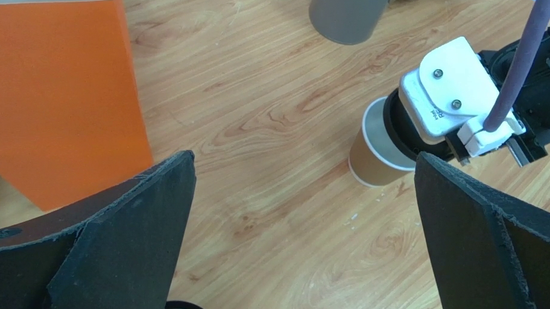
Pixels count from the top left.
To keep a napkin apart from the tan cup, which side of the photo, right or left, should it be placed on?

left

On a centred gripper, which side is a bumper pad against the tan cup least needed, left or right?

left

